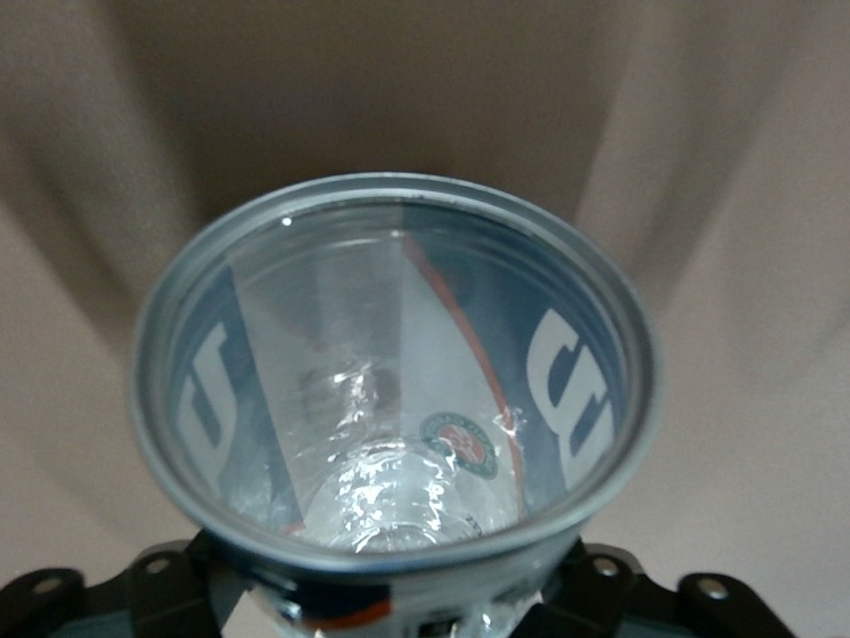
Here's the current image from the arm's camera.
the can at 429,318 horizontal offset from tool tip = right: 1.1 centimeters
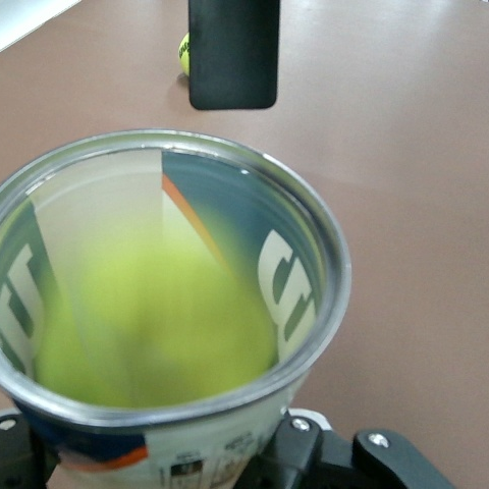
the fuzzy yellow tennis ball at 156,326 horizontal offset from tool tip = left: 0.4 centimeters
